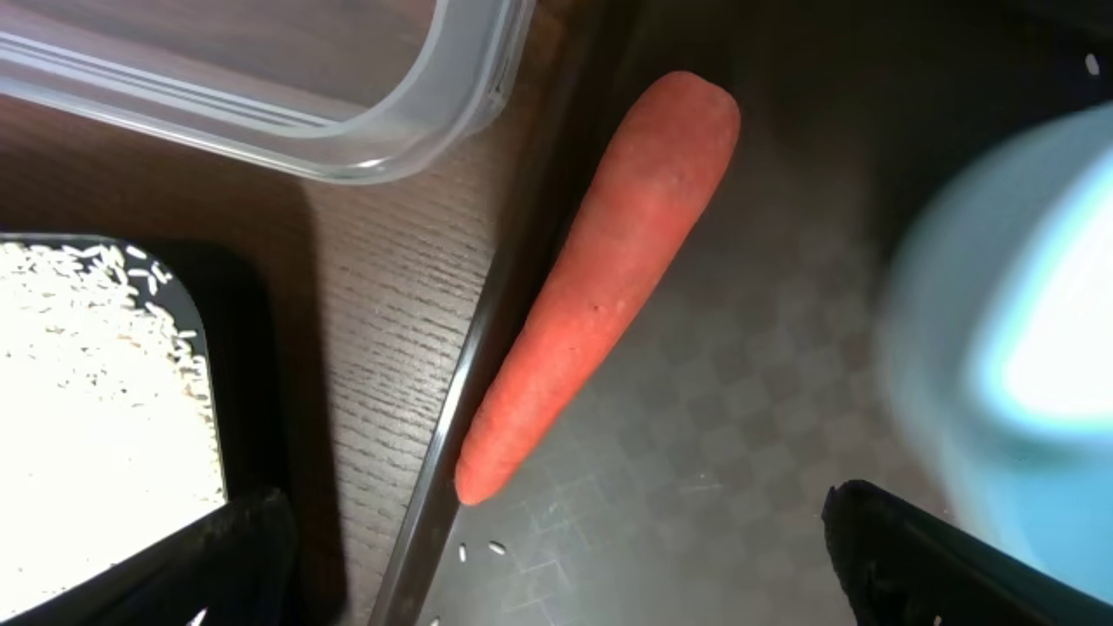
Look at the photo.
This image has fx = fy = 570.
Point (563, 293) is 2.5cm above the table.
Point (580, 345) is 2.6cm above the table.
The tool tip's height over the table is 8.7cm.
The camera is 17.2cm above the table.
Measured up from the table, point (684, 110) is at 2.7cm.
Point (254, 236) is 0.0cm above the table.
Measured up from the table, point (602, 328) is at 2.6cm.
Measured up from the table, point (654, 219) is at 2.9cm.
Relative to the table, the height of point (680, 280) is 0.0cm.
